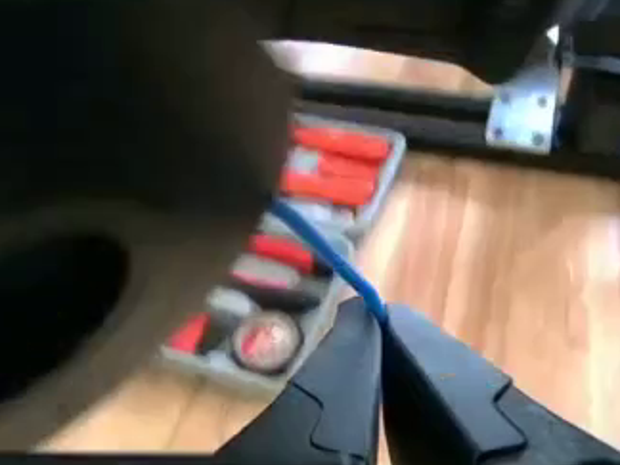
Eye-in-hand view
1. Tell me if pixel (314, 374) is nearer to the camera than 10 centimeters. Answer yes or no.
Yes.
